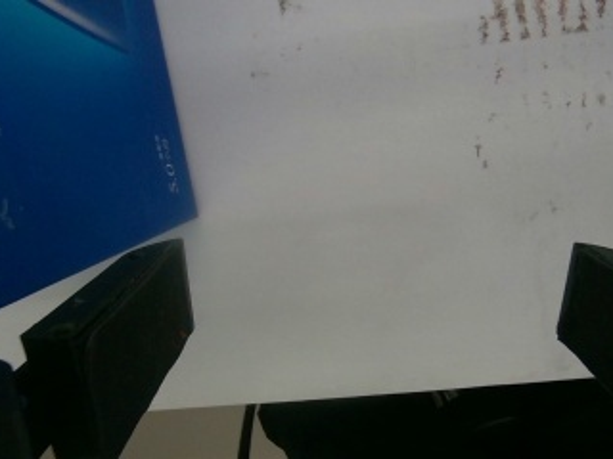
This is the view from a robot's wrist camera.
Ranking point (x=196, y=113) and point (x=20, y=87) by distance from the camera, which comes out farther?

That's point (x=196, y=113).

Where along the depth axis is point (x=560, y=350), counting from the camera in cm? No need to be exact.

I'd estimate 27 centimetres.

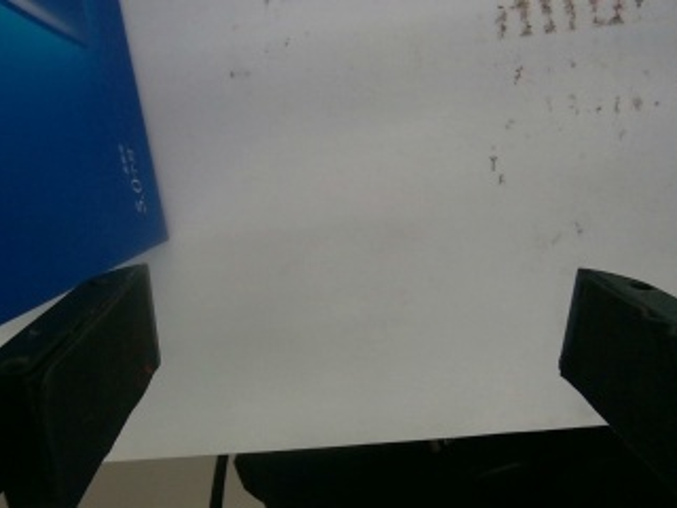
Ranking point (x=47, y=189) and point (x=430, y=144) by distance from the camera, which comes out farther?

That's point (x=430, y=144).

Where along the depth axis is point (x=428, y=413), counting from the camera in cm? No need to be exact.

I'd estimate 28 centimetres.

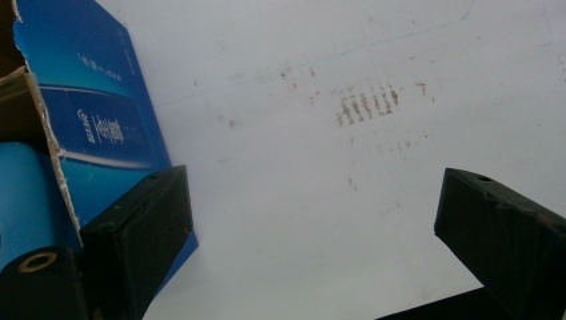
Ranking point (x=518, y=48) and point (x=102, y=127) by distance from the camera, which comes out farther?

That's point (x=518, y=48).

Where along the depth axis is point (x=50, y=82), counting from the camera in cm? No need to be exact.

I'd estimate 16 centimetres.

